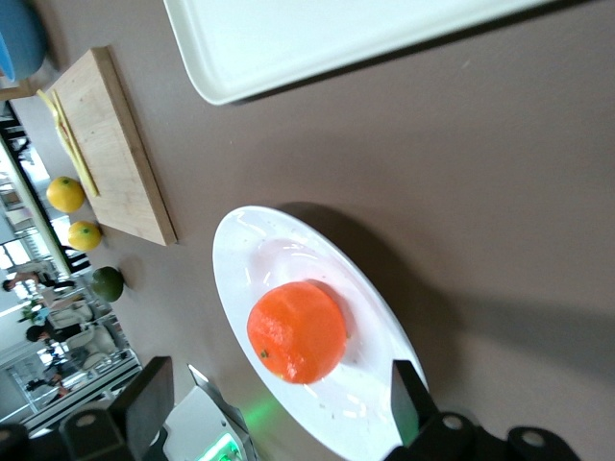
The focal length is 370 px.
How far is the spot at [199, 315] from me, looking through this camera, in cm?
54.8
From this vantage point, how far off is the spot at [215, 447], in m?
0.606
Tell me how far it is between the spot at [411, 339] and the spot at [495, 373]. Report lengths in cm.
5.3
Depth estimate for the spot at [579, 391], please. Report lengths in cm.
17.6
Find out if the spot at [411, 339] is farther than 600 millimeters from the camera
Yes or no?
No
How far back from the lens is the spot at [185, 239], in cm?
46.2
